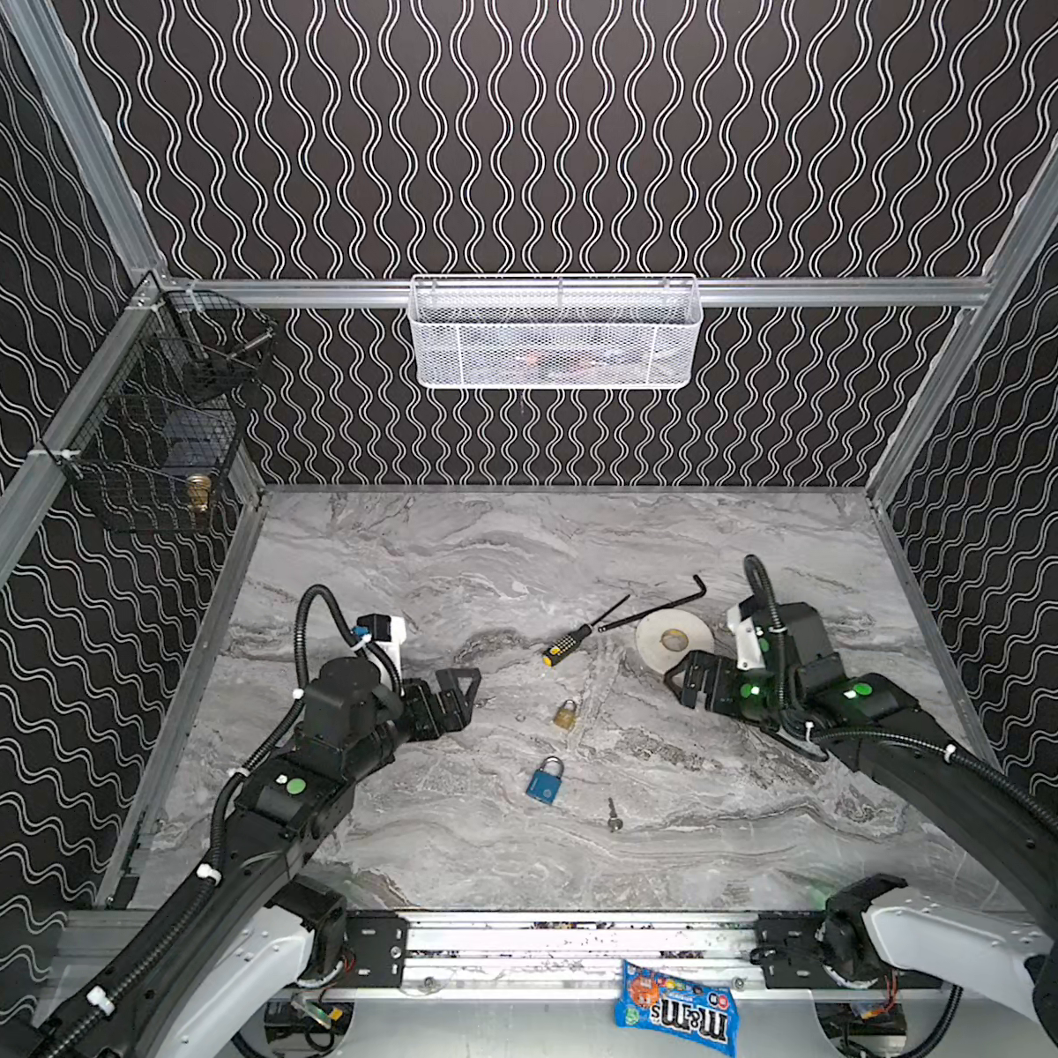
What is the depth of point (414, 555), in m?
1.13
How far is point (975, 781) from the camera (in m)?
0.50
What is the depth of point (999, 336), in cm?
95.1
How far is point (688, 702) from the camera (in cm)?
75.7
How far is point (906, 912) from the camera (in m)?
0.61
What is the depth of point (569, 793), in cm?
87.5
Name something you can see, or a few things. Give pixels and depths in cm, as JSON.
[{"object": "black hex key", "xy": [696, 579], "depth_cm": 109.7}]
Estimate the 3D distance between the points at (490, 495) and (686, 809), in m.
0.64
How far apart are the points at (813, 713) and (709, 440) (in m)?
0.68
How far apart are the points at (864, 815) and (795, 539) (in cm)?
47.6
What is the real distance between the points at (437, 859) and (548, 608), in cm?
40.5
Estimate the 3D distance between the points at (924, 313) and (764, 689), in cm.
67.8
